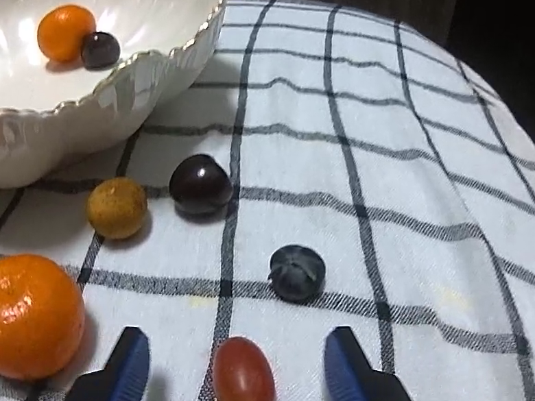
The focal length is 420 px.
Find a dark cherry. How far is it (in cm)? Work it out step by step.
Location: (200, 186)
Edge pixels: (173, 202), (227, 175)
Span in pixels = sqrt((227 - 173)^2 + (202 - 175)^2) = 60 px
Physical span: about 2.6 cm
Distance = focal length * physical span / span in pixels = 420 * 2.6 / 60 = 18.2 cm
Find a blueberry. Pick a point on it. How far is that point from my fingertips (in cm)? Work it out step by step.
Where the fingertips would meet: at (238, 338), depth: about 12.9 cm
Blueberry: at (298, 273), depth: about 15.1 cm
Forward = object depth - fingertip depth = 15.1 - 12.9 = 2.2 cm
Right of the fingertips: about 2.1 cm
Down from the fingertips: about -1.8 cm
Total distance = sqrt(forward^2 + right^2 + down^2) = sqrt(2.2^2 + 2.1^2 + (-1.8)^2) = 3.5 cm
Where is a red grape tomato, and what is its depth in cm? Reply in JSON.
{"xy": [245, 381], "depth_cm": 12.1}
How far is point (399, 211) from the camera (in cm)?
18.4
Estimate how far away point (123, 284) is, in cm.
16.3
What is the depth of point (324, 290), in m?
0.158
